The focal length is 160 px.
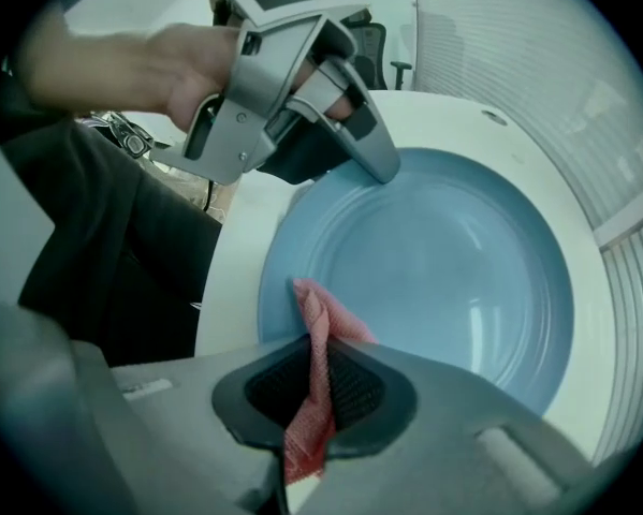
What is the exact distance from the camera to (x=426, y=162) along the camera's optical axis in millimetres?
120

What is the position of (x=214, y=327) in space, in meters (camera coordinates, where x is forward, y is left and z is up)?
(0.130, 0.101, -0.067)

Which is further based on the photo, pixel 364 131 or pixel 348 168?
pixel 348 168

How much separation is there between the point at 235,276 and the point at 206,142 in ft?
0.378

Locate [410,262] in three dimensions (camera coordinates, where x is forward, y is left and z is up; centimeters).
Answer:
(12.5, -7.4, -0.4)

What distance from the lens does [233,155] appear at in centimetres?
7.5

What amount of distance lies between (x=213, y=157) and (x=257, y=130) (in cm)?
2.9

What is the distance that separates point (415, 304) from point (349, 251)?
6.9 cm

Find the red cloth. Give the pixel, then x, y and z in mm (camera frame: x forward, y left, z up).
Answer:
(324, 326), at (107, -2, -48)

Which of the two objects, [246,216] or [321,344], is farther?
[246,216]

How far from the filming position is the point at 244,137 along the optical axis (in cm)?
7.1

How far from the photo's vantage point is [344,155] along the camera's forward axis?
0.114m

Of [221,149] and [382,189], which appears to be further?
[382,189]

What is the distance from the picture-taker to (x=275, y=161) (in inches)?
4.85

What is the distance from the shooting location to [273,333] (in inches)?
4.15

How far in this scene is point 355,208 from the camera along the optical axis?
134 millimetres

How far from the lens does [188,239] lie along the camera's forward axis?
24.6cm

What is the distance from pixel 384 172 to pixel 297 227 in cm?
8.5
